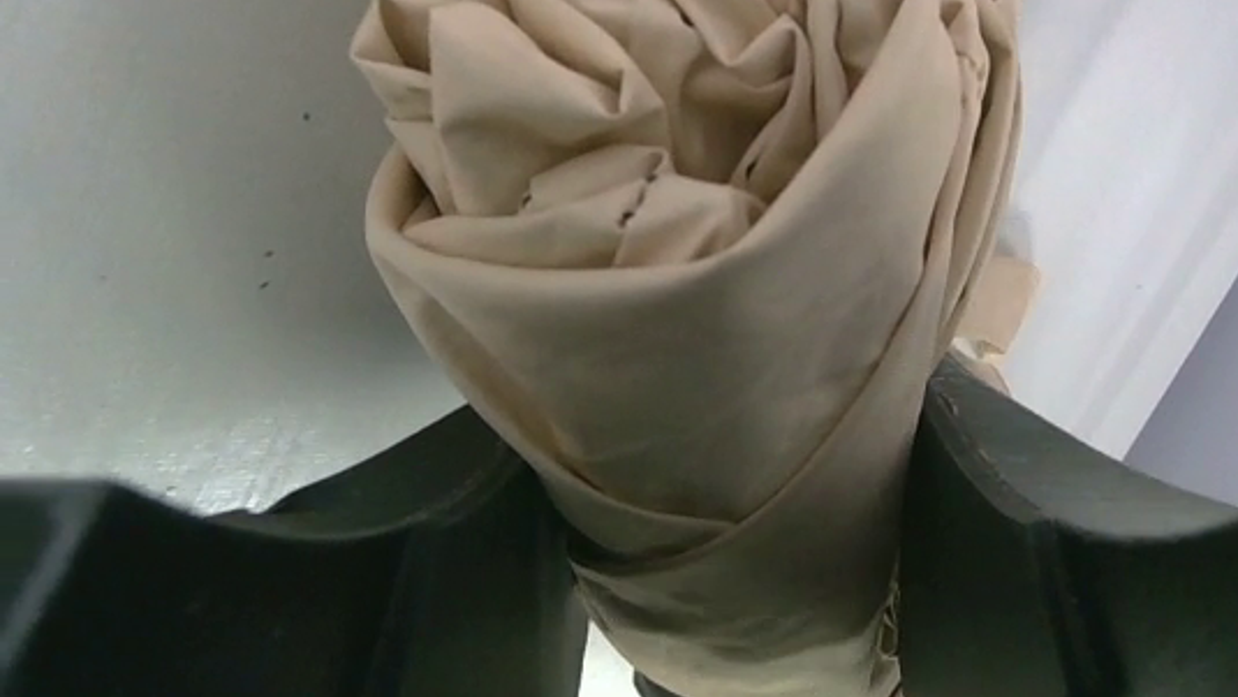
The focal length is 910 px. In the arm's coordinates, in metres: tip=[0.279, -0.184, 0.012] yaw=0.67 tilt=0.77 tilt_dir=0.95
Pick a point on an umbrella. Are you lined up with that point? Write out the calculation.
Umbrella: pixel (695, 119)
Spot straight below the gripper: (681, 282)
Error right in the image ≈ -0.023 m
Error up in the image ≈ 0.061 m
Image right, in the arm's axes = (cos(yaw), sin(yaw)) = (cos(0.67), sin(0.67)) = (0.784, 0.621)
Image up, in the arm's axes = (-sin(yaw), cos(yaw)) = (-0.621, 0.784)
Move = error right × image right + error up × image up = -0.023 × (0.784, 0.621) + 0.061 × (-0.621, 0.784) = (-0.056, 0.034) m
Target = tip + move = (0.279, -0.184) + (-0.056, 0.034) = (0.223, -0.150) m
Length of the move = √((-0.056)² + 0.034²) = 0.066 m
Lined up (within 0.02 m)? 0.066 ≥ 0.02, so no
